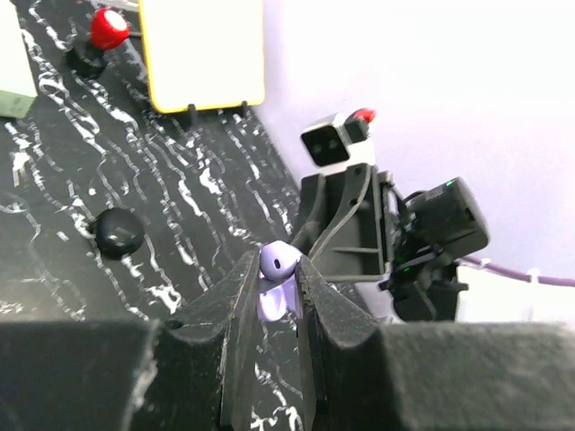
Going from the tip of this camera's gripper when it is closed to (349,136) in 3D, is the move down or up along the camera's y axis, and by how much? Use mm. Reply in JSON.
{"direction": "up", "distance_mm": 97}

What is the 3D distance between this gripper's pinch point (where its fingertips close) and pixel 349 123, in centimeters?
21.8

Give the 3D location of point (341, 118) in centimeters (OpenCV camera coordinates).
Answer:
(5.8, -9.4, 33.3)

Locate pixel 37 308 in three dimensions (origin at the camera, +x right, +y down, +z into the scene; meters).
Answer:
(-0.192, 0.072, 0.275)

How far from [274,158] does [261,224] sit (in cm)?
17.6

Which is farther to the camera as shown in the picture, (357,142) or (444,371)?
(357,142)

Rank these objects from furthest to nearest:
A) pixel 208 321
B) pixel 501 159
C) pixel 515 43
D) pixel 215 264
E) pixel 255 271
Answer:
1. pixel 501 159
2. pixel 515 43
3. pixel 215 264
4. pixel 255 271
5. pixel 208 321

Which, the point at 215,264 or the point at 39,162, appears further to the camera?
the point at 215,264

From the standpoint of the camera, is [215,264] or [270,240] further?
[270,240]

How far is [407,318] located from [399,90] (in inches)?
16.52

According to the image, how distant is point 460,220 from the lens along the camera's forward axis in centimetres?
32.6

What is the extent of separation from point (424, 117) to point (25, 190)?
585mm

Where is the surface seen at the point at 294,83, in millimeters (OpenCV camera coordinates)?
(26, -265, 697)

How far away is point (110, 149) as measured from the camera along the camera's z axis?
1.293 ft

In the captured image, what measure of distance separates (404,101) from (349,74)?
114mm

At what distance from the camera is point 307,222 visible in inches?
11.61

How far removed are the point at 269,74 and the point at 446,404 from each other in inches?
29.58

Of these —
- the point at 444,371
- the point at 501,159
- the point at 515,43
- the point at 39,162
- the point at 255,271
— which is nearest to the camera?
the point at 444,371

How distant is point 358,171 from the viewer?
0.303 m

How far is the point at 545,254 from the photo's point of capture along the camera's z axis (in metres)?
0.597

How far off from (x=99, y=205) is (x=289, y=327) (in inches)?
11.79

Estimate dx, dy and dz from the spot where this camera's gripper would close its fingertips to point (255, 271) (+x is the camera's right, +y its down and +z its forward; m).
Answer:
(-0.007, 0.001, -0.020)

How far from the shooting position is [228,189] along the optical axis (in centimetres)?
53.1

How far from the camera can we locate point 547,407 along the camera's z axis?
2.9cm

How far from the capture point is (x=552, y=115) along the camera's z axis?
53.0 centimetres

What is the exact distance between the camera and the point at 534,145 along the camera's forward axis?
553 millimetres

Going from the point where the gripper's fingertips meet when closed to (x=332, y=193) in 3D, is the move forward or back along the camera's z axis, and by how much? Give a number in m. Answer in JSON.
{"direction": "forward", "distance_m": 0.174}
